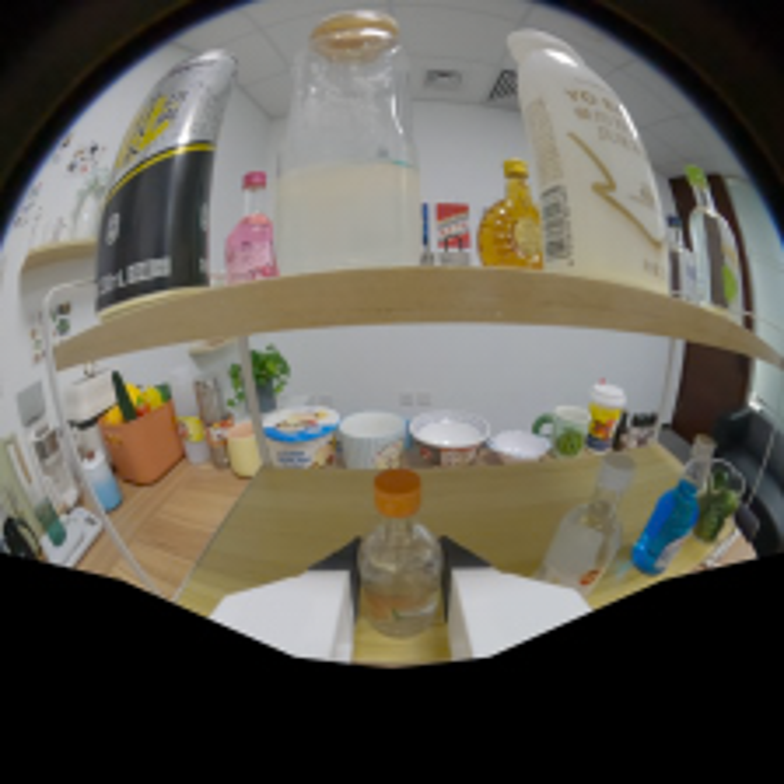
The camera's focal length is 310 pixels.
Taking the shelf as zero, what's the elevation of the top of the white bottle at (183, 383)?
5.0 cm

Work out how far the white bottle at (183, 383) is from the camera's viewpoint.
52.0 cm

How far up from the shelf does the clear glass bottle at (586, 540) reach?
10.0 cm

